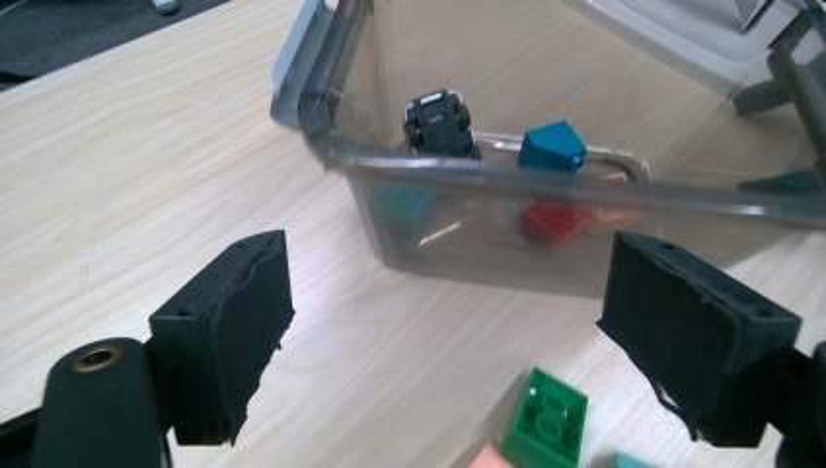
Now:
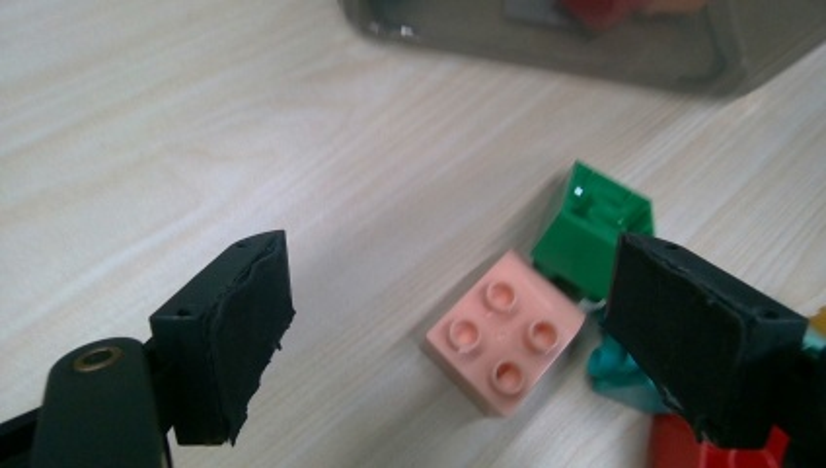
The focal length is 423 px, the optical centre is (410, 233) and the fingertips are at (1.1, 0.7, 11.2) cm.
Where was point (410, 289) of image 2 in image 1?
[424, 465]
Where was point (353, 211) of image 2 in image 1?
[385, 407]
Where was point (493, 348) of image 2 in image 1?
out of view
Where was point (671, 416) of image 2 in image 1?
out of view
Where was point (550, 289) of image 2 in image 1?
out of view
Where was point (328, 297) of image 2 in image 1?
out of view
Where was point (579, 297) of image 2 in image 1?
out of view
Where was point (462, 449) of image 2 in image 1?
out of view
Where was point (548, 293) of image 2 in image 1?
out of view
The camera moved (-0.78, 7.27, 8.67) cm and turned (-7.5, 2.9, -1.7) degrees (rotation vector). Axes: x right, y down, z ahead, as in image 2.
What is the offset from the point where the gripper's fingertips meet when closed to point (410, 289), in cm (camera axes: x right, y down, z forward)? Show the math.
In image 1: (424, 465)
Lens distortion: small
Corrected for the turn = (424, 465) rotated by (7.5, -2.9, 1.7) degrees = (397, 397)
Disparity in y = 397 − 289 = 108 px
Pixels from centre = 397 − 233 = 164 px
Depth = (focal length × move down − pixels from centre × move ahead) / disparity = (423 × 7.27 − 164 × 8.67) / 108 = (3075.21 − 1421.88) / 108 = 1653.33 / 108 = 15.3 cm
Right of the camera = (x − centre x) × depth / focal length = (410 − 410) × 15.3 / 423 = 0.0 cm
Down from the camera = (y − centre y) × depth / focal length = (289 − 233) × 15.3 / 423 = 2.0 cm
Offset = (right, down, depth) − fingertips = (0.0, 2.0, 15.3) − (1.1, 0.7, 11.2) = (-1.1, 1.3, 4.1) cm
Would the fingertips close on that exact spot? no
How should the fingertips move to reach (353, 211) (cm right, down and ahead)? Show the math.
In image 1: (385, 407)
Lens distortion: small
Corrected for the turn = (385, 407) rotated by (7.5, -2.9, 1.7) degrees = (361, 345)
Disparity in y = 345 − 211 = 134 px
Pixels from centre = 345 − 233 = 112 px
Depth = (focal length × move down − pixels from centre × move ahead) / disparity = (423 × 7.27 − 112 × 8.67) / 134 = (3075.21 − 971.04) / 134 = 2104.17 / 134 = 15.7 cm
Right of the camera = (x − centre x) × depth / focal length = (353 − 410) × 15.7 / 423 = -2.1 cm
Down from the camera = (y − centre y) × depth / focal length = (211 − 233) × 15.7 / 423 = -0.8 cm
Offset = (right, down, depth) − fingertips = (-2.1, -0.8, 15.7) − (1.1, 0.7, 11.2) = (-3.2, -1.5, 4.5) cm
Would the fingertips close on that exact spot? no
